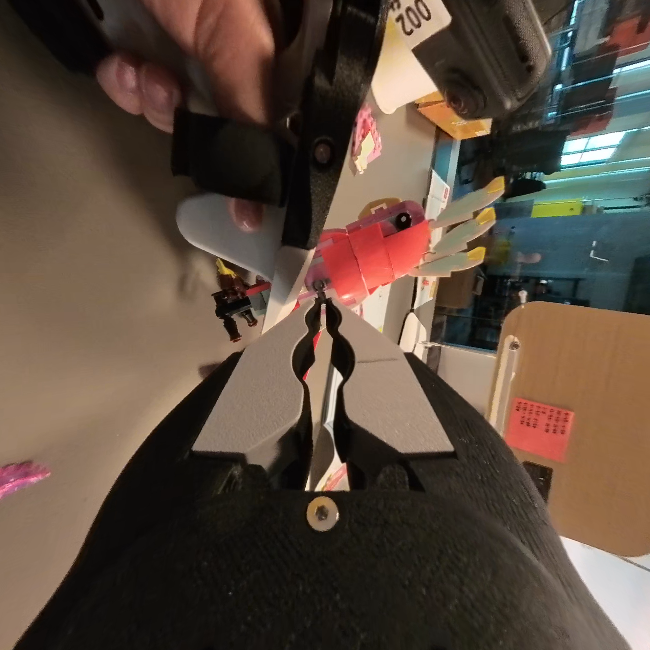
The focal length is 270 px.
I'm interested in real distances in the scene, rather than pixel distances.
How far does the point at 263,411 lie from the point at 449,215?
14.3 centimetres

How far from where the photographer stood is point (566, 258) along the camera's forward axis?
14.480 feet

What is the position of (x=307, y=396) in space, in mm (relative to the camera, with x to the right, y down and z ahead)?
(-5, 21, 80)

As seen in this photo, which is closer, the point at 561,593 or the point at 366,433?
the point at 561,593

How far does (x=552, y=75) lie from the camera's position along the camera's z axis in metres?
2.979

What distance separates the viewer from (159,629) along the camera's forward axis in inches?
1.50

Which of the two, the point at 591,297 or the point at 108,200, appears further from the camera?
the point at 591,297

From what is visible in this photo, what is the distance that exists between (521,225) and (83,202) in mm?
6022

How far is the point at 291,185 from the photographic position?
0.344 feet

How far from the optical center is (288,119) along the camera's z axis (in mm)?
100

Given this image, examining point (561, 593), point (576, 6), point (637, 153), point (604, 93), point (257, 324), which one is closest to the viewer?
point (561, 593)

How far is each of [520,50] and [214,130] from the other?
0.408ft

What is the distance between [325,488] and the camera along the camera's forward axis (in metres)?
0.343

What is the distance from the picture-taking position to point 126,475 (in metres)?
0.060

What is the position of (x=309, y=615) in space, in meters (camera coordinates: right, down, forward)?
(-0.002, 0.042, 0.039)

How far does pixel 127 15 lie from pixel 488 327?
15.204ft

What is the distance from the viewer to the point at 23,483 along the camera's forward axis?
0.115 metres
